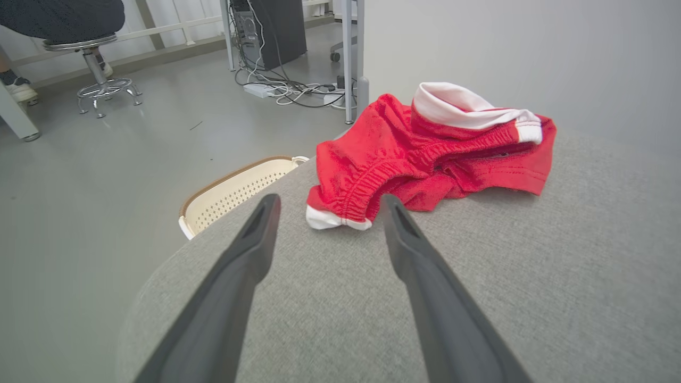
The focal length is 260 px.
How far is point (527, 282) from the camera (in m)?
0.16
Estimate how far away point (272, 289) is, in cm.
18.3
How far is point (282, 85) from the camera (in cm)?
154.4
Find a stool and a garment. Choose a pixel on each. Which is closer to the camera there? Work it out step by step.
Stool: pixel (95, 69), depth ≈ 132.1 cm
Garment: pixel (426, 149), depth ≈ 22.4 cm
Compare the depths: 22.4 < 132.1
Answer: garment
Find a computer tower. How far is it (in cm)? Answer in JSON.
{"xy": [271, 26], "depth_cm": 155.6}
